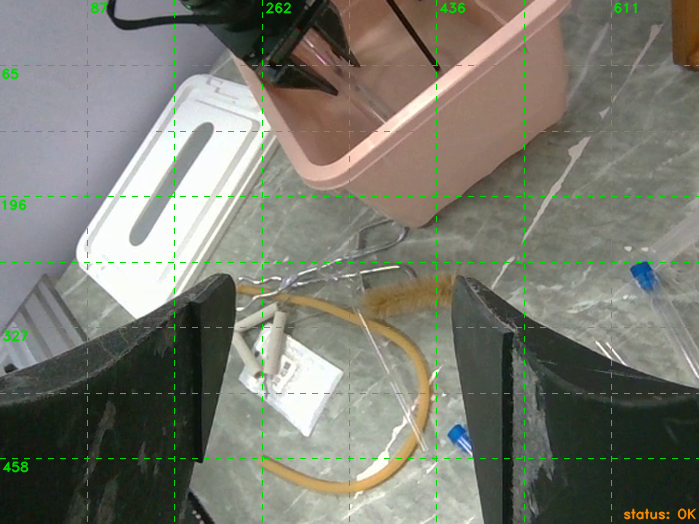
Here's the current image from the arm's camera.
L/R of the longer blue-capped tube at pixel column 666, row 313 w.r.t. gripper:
right
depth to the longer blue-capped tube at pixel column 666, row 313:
0.350 m
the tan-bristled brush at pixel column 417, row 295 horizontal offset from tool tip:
0.047 m to the right
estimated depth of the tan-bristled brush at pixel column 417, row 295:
0.418 m
